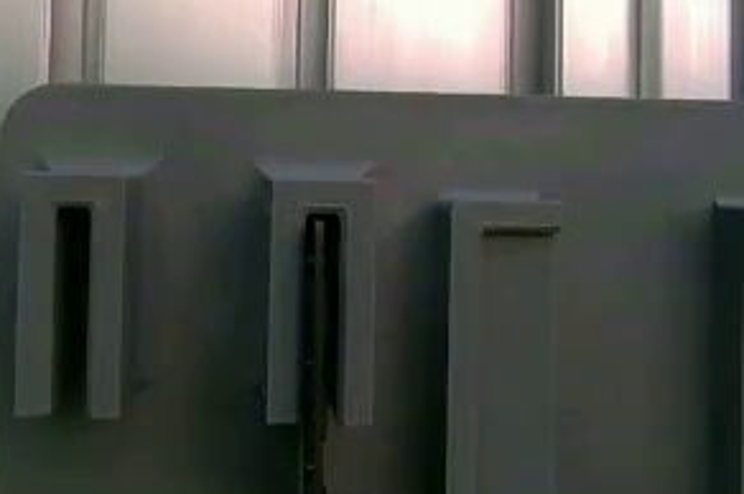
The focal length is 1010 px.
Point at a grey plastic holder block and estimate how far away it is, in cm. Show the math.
Pixel: (503, 278)
Opposite edges: (447, 385), (554, 386)
Apparent size = √((554 - 447)² + (386 - 385)²) = 107 px
Physical size ≈ 1.7 cm
Distance = focal length · physical size / apparent size = 1010 · 1.7 / 107 = 16.0 cm
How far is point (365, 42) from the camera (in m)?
0.17
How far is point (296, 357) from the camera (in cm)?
15.1
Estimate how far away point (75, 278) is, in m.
0.15
